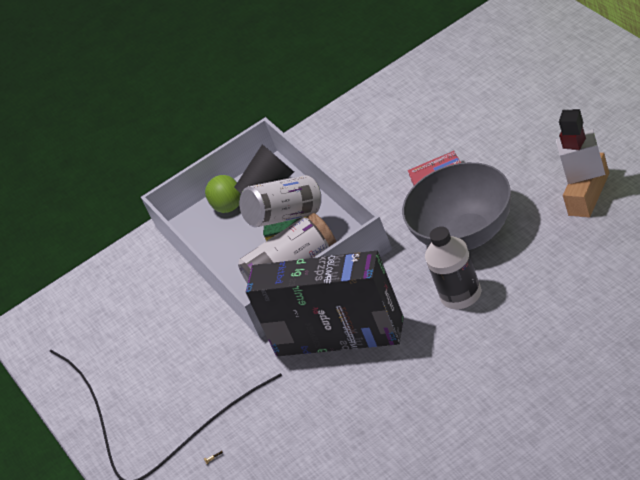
How far is the spot at (271, 256) from the box at (325, 303)? Use feet. Number only. -> 0.6
What is the depth value of the can at (280, 201)? Use feet. Number only. -> 9.1
Compute the norm of the vector from the bottle at (452, 270) to the block at (582, 160). Use feet. Number only. -> 0.9
Distance of the spot at (319, 307) relative to the can at (280, 201)? Use feet. Number only. -> 0.8
farther from camera: the spot at (197, 5) than the block at (582, 160)? -> Yep.
Give the 3D distance separating the spot at (335, 236) and the spot at (510, 56). Use feet. Number only. -> 1.6
